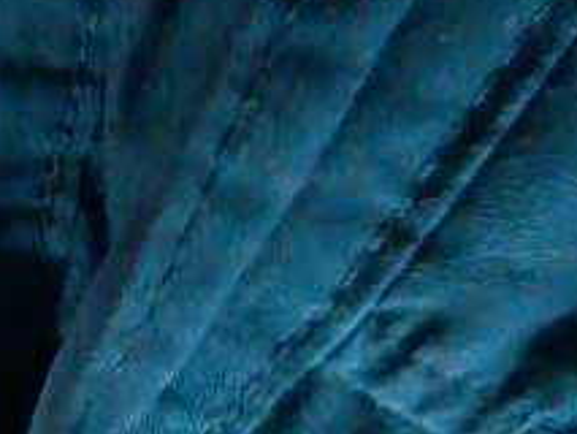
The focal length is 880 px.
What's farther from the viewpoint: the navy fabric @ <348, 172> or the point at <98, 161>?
the navy fabric @ <348, 172>
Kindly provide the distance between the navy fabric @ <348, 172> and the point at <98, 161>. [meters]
roughly 0.035 m
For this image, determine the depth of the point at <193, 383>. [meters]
roughly 0.114 m
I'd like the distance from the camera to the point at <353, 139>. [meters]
roughly 0.116 m
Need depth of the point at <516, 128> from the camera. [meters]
roughly 0.122 m
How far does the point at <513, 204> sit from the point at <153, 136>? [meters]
roughly 0.052 m
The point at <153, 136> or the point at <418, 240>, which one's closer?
the point at <153, 136>
